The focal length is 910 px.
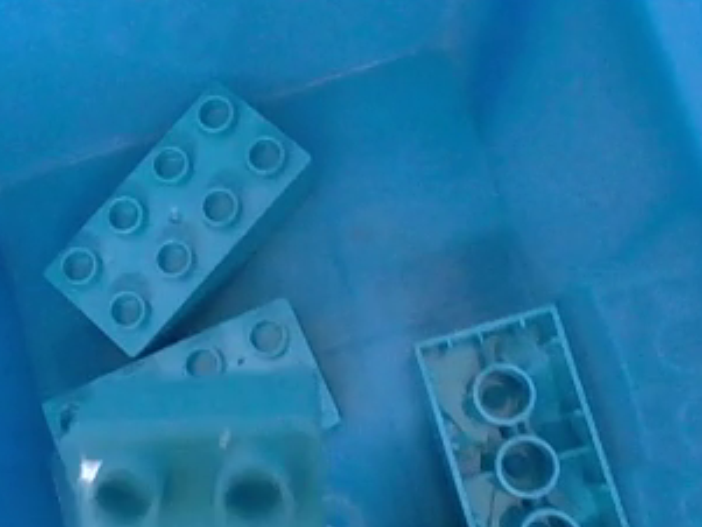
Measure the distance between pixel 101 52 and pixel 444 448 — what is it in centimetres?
11.1

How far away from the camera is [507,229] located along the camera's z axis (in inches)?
9.03

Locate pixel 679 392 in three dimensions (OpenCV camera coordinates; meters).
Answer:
(0.053, 0.022, 0.158)

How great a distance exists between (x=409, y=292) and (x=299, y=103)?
0.183 feet

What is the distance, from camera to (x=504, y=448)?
0.198 metres

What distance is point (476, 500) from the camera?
19.9 cm

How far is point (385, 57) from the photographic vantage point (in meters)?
0.233

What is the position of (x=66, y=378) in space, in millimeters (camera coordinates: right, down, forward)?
(-72, 29, 224)

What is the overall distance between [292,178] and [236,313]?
0.037 metres

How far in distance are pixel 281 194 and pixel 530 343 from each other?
2.60 inches

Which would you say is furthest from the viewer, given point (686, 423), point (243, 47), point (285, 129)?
point (285, 129)

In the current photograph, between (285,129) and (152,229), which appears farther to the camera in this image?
(285,129)

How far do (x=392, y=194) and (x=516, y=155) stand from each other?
3.6 centimetres

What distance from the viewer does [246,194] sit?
21.5cm

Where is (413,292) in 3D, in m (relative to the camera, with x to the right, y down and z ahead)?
(0.015, 0.007, 0.228)

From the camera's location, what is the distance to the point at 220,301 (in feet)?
0.746

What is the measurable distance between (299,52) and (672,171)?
105mm

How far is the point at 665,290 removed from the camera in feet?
0.500

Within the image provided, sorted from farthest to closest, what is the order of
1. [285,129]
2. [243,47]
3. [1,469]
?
[285,129] → [243,47] → [1,469]

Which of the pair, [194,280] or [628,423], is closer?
[628,423]

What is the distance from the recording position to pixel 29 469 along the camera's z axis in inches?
7.86

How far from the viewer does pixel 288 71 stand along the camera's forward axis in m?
0.224

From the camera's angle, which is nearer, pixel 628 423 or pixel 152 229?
pixel 628 423
